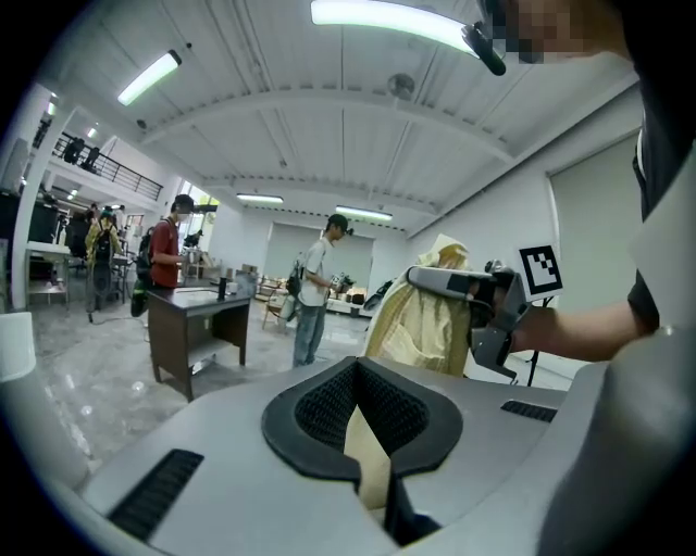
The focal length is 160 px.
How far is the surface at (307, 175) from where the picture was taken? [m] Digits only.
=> 2.78
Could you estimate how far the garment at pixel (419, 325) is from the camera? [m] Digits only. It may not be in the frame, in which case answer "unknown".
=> 0.20
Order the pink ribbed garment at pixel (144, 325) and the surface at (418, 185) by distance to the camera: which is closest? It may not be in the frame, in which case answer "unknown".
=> unknown
